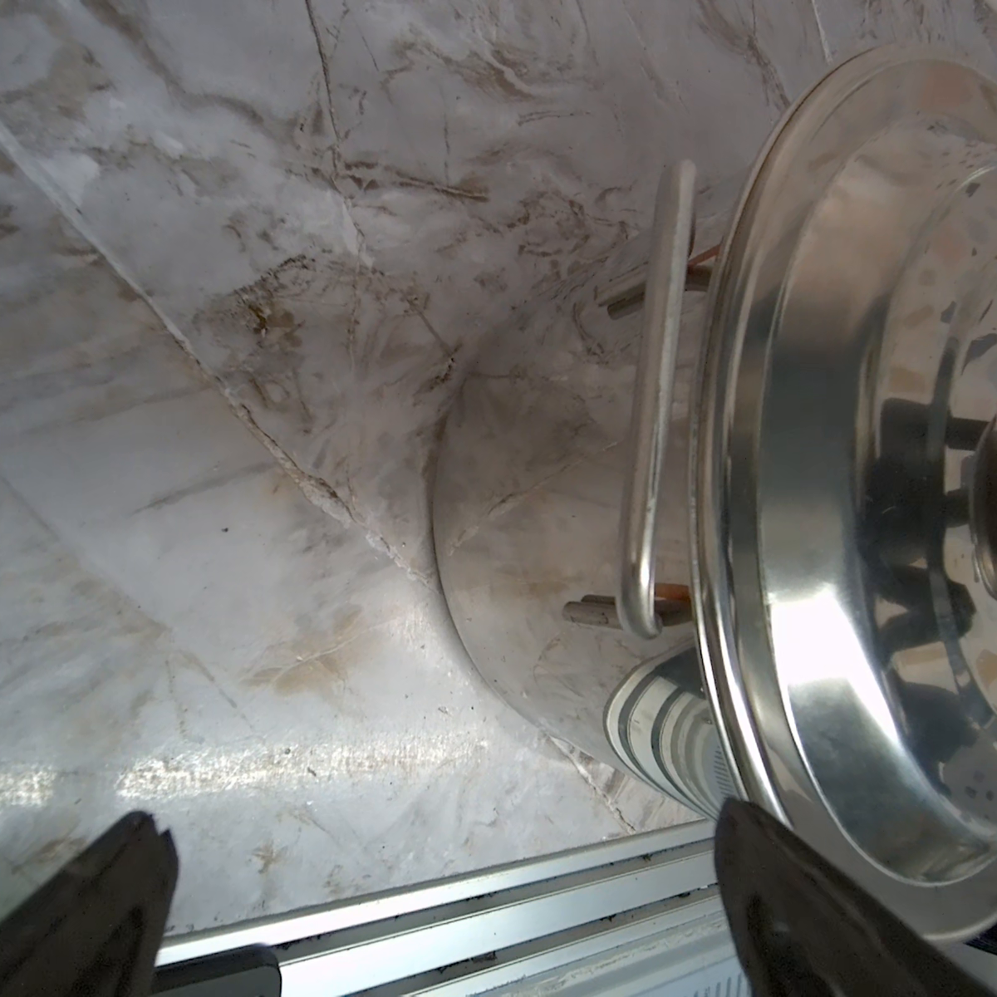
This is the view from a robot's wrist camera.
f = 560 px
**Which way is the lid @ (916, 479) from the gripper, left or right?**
I'd say right.

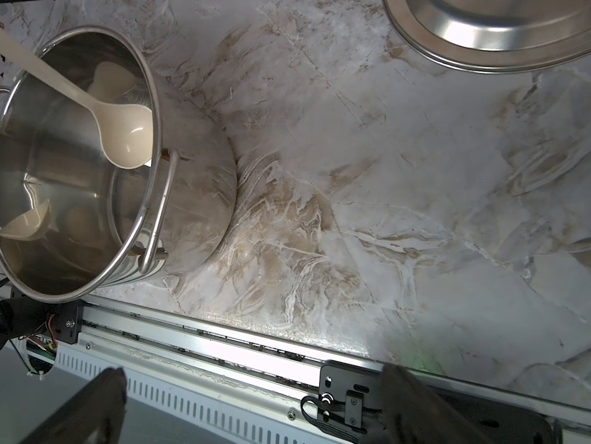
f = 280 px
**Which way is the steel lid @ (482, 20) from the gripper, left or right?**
I'd say right.

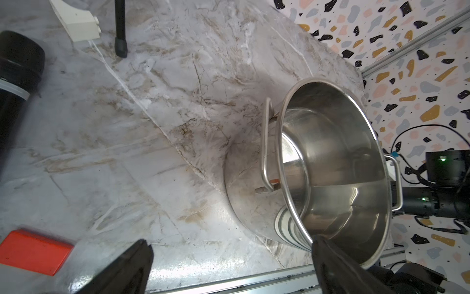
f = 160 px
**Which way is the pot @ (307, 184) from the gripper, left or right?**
I'd say right.

